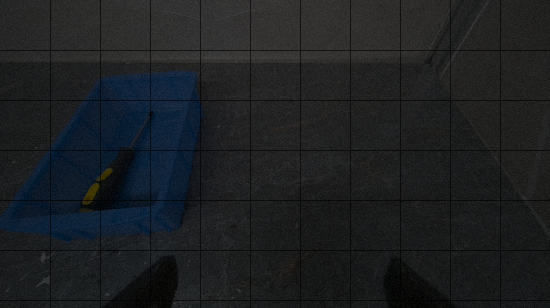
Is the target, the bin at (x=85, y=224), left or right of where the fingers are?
left
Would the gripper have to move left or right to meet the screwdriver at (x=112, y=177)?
left
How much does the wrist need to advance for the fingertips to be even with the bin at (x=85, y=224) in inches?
approx. 2.7 inches
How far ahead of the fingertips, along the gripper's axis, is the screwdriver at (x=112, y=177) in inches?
approx. 5.5 inches
